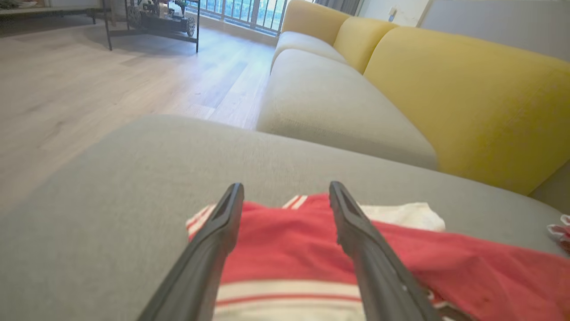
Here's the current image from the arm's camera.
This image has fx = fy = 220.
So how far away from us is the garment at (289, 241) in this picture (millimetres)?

181

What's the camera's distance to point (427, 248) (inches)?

8.2

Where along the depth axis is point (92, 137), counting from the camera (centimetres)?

80.2

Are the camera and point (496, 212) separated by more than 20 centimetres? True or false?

true

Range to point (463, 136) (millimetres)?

639

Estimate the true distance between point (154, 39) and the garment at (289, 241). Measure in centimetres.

251.1

